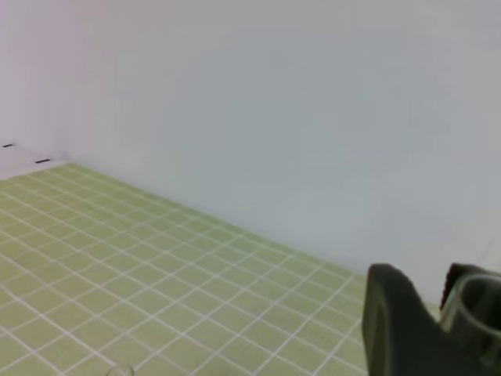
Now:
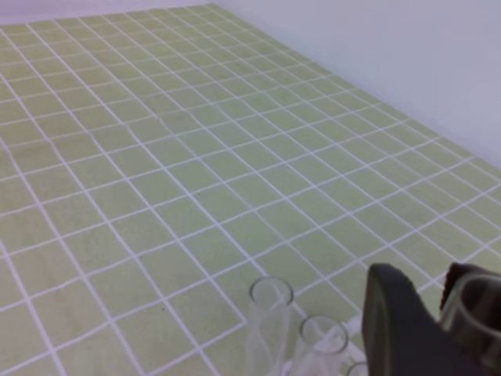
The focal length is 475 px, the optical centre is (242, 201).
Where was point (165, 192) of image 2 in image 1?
[45, 336]
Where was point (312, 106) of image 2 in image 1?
[168, 236]
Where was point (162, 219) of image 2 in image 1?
[45, 360]
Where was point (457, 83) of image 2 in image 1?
[272, 200]
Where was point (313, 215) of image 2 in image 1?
[177, 325]
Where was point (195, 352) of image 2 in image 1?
out of view
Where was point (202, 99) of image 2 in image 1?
[70, 248]
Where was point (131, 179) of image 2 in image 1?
[12, 332]
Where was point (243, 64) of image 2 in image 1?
[104, 211]
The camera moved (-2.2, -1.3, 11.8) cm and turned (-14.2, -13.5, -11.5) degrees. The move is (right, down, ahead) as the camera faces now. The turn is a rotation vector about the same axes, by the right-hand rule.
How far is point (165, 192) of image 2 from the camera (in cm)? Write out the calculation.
Same point in image 1: (45, 336)
Lens distortion: small
Corrected for the turn = (45, 336) rotated by (14.2, 13.5, 11.5) degrees = (161, 183)
Parallax in y = 183 - 192 = -9 px, too small to triangulate
Depth ≈ 43.5 cm
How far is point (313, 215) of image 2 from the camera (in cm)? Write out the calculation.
Same point in image 1: (177, 325)
Lens distortion: small
Corrected for the turn = (177, 325) rotated by (14.2, 13.5, 11.5) degrees = (279, 201)
Parallax in x = 279 - 313 = -34 px
Pixels from centre = 279 - 242 = 37 px
Depth = (focal length * move right - pixels from centre * move ahead) / parallax = (475 * (-2.2) - 37 * 11.8) / (-34) = (-1045 - 436.6) / (-34) = -1481.6 / (-34) = 43.6 cm
